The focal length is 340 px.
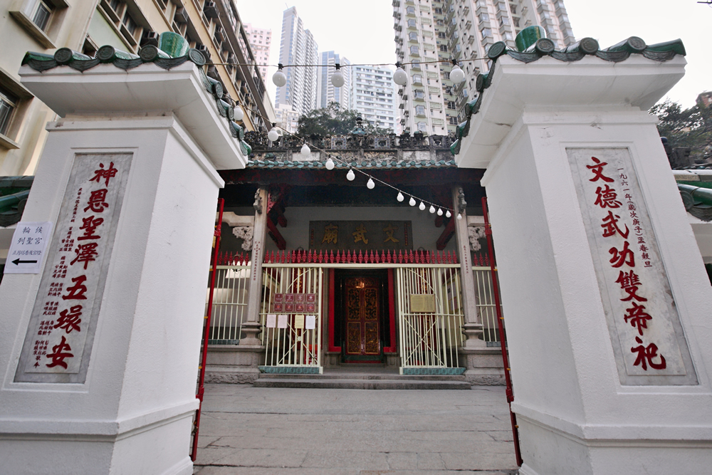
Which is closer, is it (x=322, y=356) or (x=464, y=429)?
(x=464, y=429)

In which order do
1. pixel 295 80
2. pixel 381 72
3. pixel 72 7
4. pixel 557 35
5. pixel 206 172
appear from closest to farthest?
1. pixel 206 172
2. pixel 72 7
3. pixel 557 35
4. pixel 295 80
5. pixel 381 72

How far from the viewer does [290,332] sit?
286 inches

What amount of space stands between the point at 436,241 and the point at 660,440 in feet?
26.0

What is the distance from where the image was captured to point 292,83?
179 ft

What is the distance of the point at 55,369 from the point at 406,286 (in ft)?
20.6

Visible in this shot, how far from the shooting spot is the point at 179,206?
2.46m

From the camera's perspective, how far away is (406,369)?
6.95 m

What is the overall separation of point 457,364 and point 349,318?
3.43 meters

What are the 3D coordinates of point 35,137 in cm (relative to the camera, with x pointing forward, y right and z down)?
(723, -689, -214)

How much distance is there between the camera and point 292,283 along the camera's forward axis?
24.1 feet

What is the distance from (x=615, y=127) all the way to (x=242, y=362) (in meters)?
6.89

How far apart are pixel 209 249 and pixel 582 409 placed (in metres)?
2.86

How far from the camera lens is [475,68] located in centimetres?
2883

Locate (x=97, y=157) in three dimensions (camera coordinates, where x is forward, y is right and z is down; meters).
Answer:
(2.38, -1.83, -0.57)

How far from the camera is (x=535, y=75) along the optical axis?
7.33 ft

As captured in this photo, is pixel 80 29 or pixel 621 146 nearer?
pixel 621 146

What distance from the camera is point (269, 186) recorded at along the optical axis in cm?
812

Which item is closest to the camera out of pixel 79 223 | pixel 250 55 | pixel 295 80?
pixel 79 223

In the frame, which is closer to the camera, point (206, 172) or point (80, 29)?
point (206, 172)

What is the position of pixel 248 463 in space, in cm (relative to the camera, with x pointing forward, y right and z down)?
(269, -85, 180)

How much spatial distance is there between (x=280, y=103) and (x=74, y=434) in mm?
67061

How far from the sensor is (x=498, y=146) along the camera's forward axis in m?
2.83
